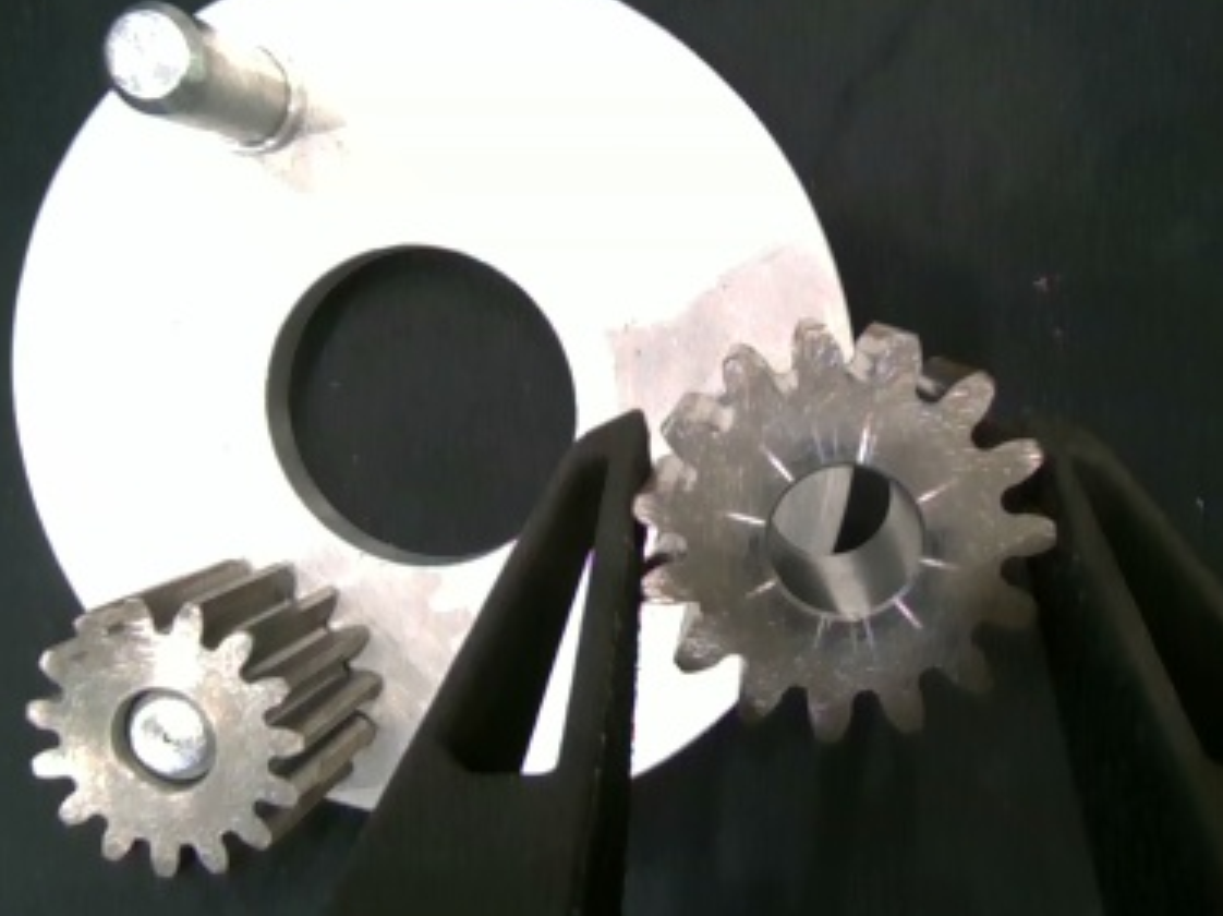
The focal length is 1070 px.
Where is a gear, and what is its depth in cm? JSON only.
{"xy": [204, 718], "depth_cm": 15.0}
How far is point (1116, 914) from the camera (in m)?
0.090
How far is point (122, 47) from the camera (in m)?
0.137
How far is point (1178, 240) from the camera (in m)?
0.161
